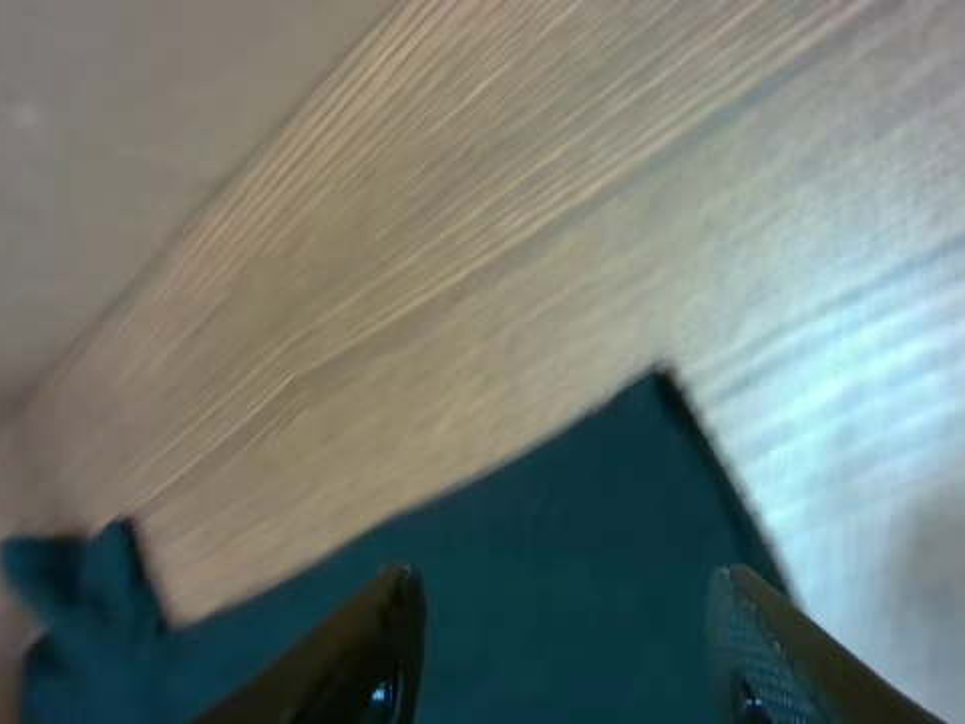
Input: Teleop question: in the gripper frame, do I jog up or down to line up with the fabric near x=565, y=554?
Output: Down.
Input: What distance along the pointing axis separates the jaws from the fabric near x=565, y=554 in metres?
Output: 0.138 m.
